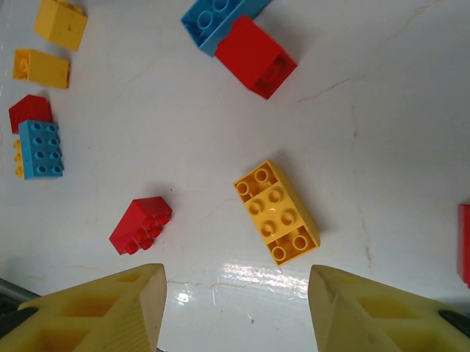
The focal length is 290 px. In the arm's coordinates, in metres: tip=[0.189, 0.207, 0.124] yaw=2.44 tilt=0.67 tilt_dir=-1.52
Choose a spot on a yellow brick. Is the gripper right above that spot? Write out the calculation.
Yellow brick: at (34, 66)
Going straight down, the gripper lands at: (311, 231)
Gap right in the picture ≈ -0.272 m
Gap up in the picture ≈ 0.145 m
Picture right, in the arm's axes = (cos(yaw), sin(yaw)) = (cos(2.44), sin(2.44)) = (-0.764, 0.645)
Picture up, in the arm's axes = (-sin(yaw), cos(yaw)) = (-0.645, -0.764)
Move = gap right × picture right + gap up × picture up = -0.272 × (-0.764, 0.645) + 0.145 × (-0.645, -0.764) = (0.114, -0.286) m
Goal = tip + move = (0.189, 0.207) + (0.114, -0.286) = (0.303, -0.079) m
Distance to move = √(0.114² + (-0.286)²) = 0.308 m
Lined up (within 0.02 m)? 0.308 ≥ 0.02, so no
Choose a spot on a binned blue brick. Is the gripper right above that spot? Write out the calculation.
Binned blue brick: at (209, 18)
Going straight down, the gripper lands at: (311, 231)
Gap right in the picture ≈ -0.073 m
Gap up in the picture ≈ 0.149 m
Picture right, in the arm's axes = (cos(yaw), sin(yaw)) = (cos(2.44), sin(2.44)) = (-0.764, 0.645)
Picture up, in the arm's axes = (-sin(yaw), cos(yaw)) = (-0.645, -0.764)
Move = gap right × picture right + gap up × picture up = -0.073 × (-0.764, 0.645) + 0.149 × (-0.645, -0.764) = (-0.040, -0.161) m
Goal = tip + move = (0.189, 0.207) + (-0.040, -0.161) = (0.149, 0.046) m
Distance to move = √((-0.040)² + (-0.161)²) = 0.166 m
Lined up (within 0.02 m)? 0.166 ≥ 0.02, so no
